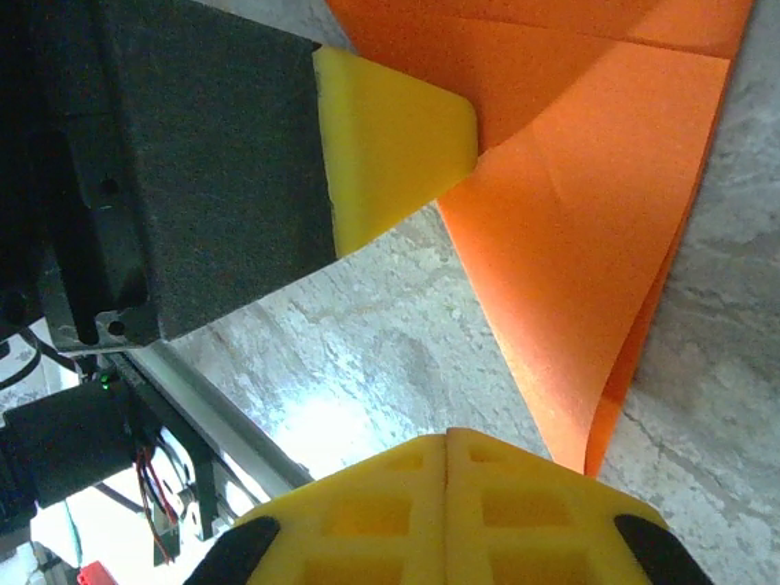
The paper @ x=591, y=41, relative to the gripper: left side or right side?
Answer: Right
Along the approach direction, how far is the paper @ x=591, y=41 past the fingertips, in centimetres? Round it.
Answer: 3 centimetres
